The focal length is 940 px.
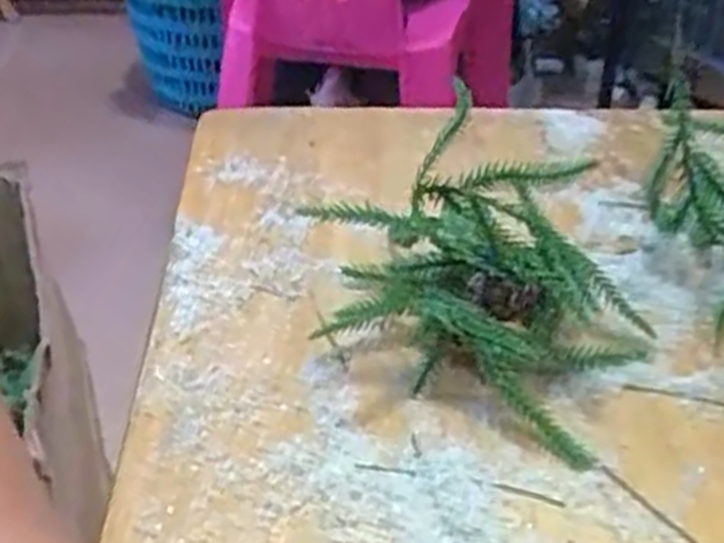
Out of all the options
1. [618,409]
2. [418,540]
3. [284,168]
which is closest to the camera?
[418,540]

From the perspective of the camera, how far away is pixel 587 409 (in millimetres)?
360

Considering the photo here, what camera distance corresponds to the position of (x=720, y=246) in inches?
17.10

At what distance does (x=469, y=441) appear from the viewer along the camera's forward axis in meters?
0.345

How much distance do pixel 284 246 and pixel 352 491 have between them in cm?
15.7

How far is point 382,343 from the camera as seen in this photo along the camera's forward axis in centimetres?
39.1

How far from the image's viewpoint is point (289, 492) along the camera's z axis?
0.325 m

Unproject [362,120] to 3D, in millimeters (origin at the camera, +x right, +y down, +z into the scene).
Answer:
(0, -91, 562)

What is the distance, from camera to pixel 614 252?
454mm

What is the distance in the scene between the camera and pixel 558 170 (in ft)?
1.454

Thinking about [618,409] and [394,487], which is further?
[618,409]

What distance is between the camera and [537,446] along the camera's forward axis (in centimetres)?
34.1

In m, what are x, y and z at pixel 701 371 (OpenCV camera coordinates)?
(0.137, 0.040, 0.374)

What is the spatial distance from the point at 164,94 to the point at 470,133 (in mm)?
1770

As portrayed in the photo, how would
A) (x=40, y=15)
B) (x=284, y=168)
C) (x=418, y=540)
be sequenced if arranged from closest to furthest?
(x=418, y=540)
(x=284, y=168)
(x=40, y=15)

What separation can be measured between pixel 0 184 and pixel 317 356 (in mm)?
686

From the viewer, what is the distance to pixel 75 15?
2659 millimetres

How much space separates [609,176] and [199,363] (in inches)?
9.61

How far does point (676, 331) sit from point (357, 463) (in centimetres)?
15.5

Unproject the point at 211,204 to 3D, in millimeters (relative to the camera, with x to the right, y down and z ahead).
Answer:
(-77, -34, 481)

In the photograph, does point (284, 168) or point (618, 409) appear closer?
point (618, 409)

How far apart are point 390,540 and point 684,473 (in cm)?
11.0

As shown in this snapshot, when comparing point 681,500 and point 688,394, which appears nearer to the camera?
point 681,500
